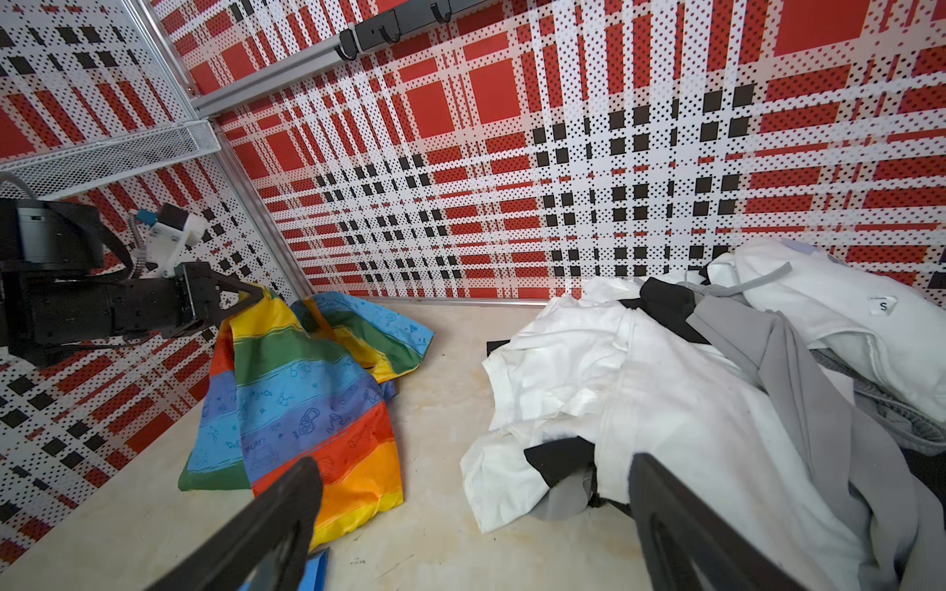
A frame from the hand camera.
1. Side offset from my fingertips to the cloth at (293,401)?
243 millimeters to the left
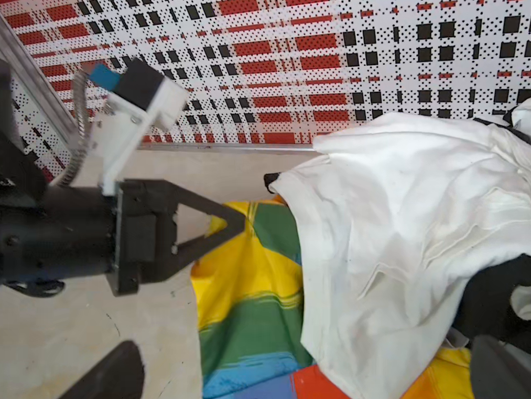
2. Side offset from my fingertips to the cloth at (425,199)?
111 millimeters to the right
